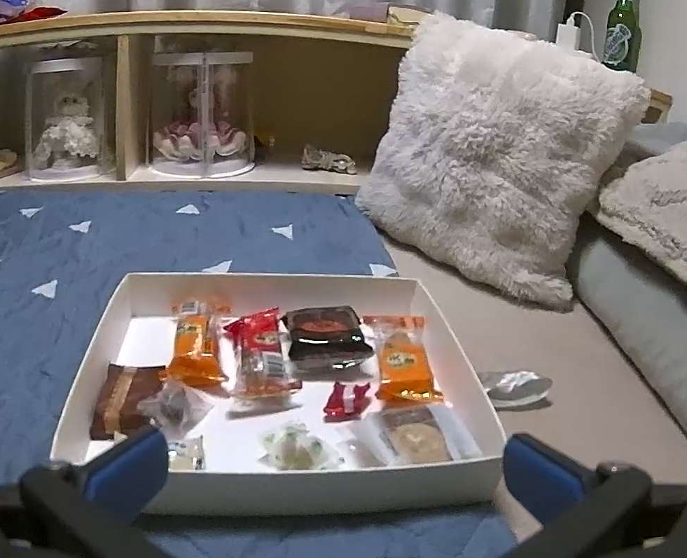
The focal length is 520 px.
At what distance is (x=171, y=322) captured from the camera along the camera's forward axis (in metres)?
0.53

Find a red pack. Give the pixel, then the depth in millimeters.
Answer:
[262, 358], 436 millimeters

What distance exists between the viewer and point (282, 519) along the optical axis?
31.8 cm

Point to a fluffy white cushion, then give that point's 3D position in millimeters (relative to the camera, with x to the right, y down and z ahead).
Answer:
(491, 155), at (196, -165, 661)

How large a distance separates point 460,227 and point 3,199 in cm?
71.9

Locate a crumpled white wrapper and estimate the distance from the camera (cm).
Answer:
[514,385], 50.6 cm

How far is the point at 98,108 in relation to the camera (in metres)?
0.81

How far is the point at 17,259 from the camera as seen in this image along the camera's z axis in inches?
22.71

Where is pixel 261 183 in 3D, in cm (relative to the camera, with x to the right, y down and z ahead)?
(-13.8, -16.3, 87.0)

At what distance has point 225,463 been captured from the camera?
367 mm

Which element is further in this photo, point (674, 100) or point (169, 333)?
point (674, 100)

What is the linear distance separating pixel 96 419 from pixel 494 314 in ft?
1.60

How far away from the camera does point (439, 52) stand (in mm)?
716

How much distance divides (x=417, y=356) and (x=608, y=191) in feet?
1.28

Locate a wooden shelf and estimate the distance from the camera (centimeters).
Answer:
(197, 29), 72.8 centimeters

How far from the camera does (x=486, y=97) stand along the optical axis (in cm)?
66.3

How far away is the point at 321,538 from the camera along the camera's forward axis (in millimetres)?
308

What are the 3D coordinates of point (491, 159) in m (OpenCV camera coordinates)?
(0.196, -0.160, 0.664)

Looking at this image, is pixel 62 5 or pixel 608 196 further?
pixel 62 5

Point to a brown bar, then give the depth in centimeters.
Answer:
[122,400], 39.3 centimeters

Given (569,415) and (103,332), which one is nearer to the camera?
(103,332)

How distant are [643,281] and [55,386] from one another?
0.67 m

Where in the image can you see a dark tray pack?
(326, 342)
